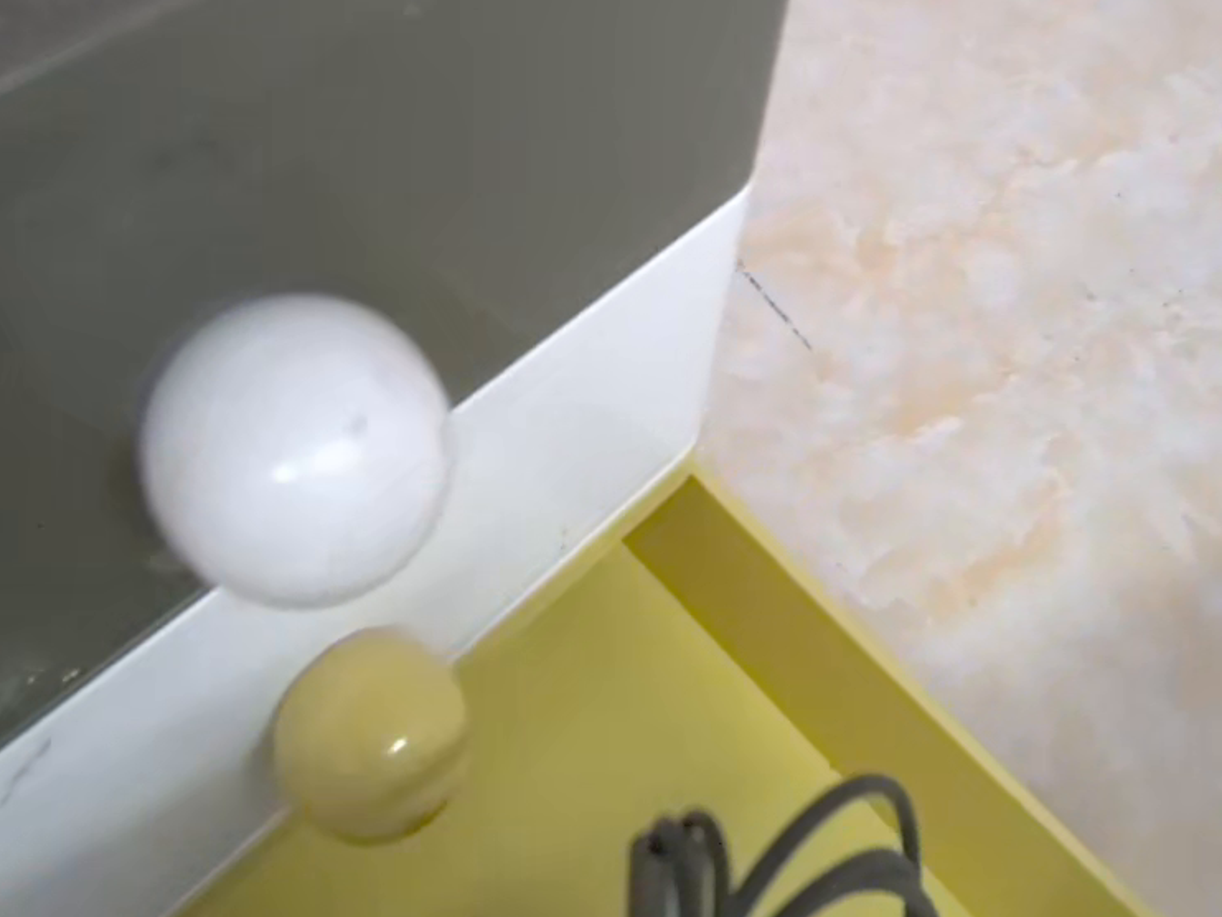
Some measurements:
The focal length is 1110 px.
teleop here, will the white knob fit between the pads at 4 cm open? yes
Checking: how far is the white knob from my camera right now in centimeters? From where the picture was taken, the white knob is about 9.7 cm away.
